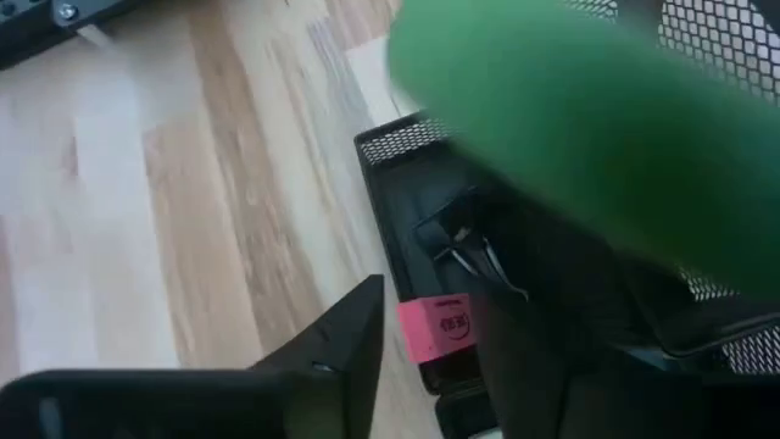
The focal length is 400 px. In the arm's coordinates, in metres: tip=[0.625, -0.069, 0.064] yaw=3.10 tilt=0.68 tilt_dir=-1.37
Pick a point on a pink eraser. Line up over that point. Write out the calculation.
Pink eraser: at (441, 328)
Where the gripper would land: (437, 301)
Gap right in the picture ≈ 0.001 m
Gap up in the picture ≈ -0.009 m
Picture right, in the arm's axes = (cos(yaw), sin(yaw)) = (cos(3.10), sin(3.10)) = (-0.999, 0.042)
Picture up, in the arm's axes = (-sin(yaw), cos(yaw)) = (-0.042, -0.999)
Move = gap right × picture right + gap up × picture up = 0.001 × (-0.999, 0.042) + (-0.009) × (-0.042, -0.999) = (-0.001, 0.009) m
Goal = tip + move = (0.625, -0.069) + (-0.001, 0.009) = (0.624, -0.060) m
Length of the move = √((-0.001)² + 0.009²) = 0.009 m
Lined up already (within 0.02 m)? 0.009 < 0.02, so yes
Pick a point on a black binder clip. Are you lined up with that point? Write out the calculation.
Black binder clip: at (469, 249)
Where the gripper would land: (437, 301)
Gap right in the picture ≈ 0.013 m
Gap up in the picture ≈ 0.025 m
Picture right, in the arm's axes = (cos(yaw), sin(yaw)) = (cos(3.10), sin(3.10)) = (-0.999, 0.042)
Picture up, in the arm's axes = (-sin(yaw), cos(yaw)) = (-0.042, -0.999)
Move = gap right × picture right + gap up × picture up = 0.013 × (-0.999, 0.042) + 0.025 × (-0.042, -0.999) = (-0.014, -0.024) m
Goal = tip + move = (0.625, -0.069) + (-0.014, -0.024) = (0.611, -0.093) m
Length of the move = √((-0.014)² + (-0.024)²) = 0.028 m
Lined up (within 0.02 m)? 0.028 ≥ 0.02, so no
